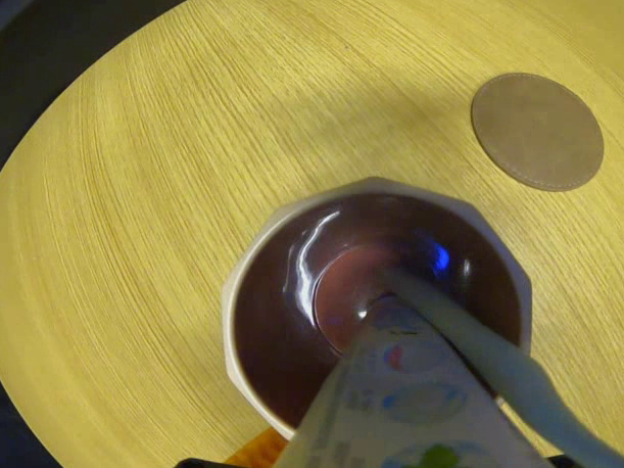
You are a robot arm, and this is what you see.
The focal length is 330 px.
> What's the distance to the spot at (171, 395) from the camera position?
About 0.235 m
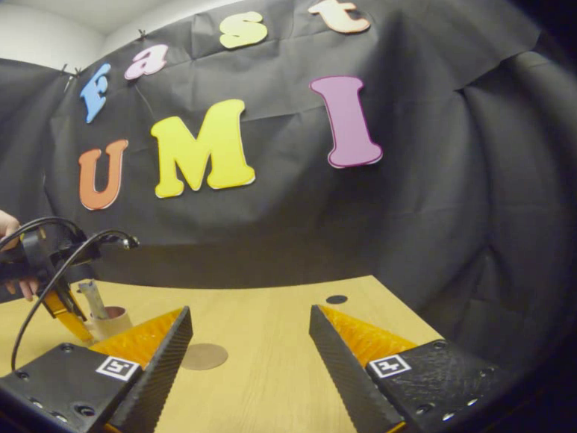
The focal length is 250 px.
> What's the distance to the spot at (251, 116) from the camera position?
About 0.675 m
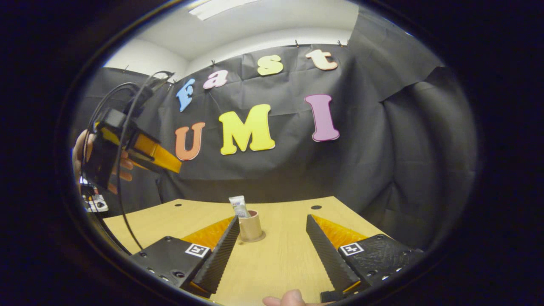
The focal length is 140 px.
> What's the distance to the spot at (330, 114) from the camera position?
About 0.684 m
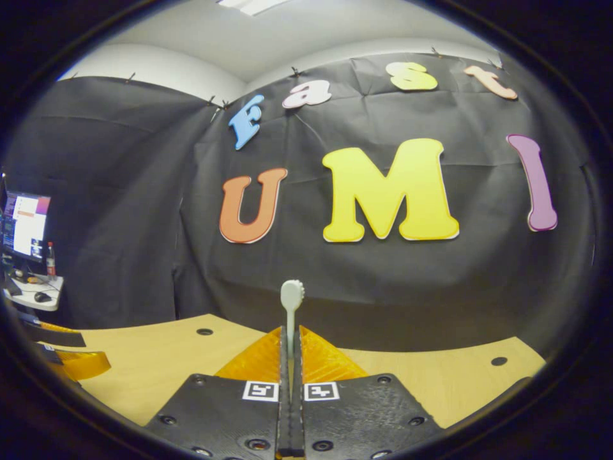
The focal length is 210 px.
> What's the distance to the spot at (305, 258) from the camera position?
About 0.588 m
